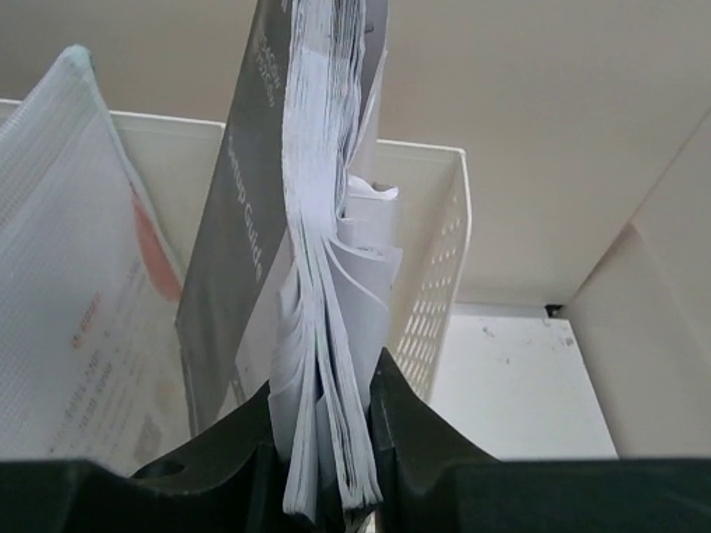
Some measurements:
### How far is the spot at pixel [149, 396] from me, looking through this camera in centimetres? Number only.
38.8

### Distance of the spot at pixel [16, 353] from camera < 55 centimeters?
Yep.

### What's the z-distance of the spot at pixel [143, 392] from the camera in centimetres? Number only.
37.8

### Any idea how far the spot at pixel [392, 375] is from the spot at pixel [431, 77] in centimetres? Number only.
37.4

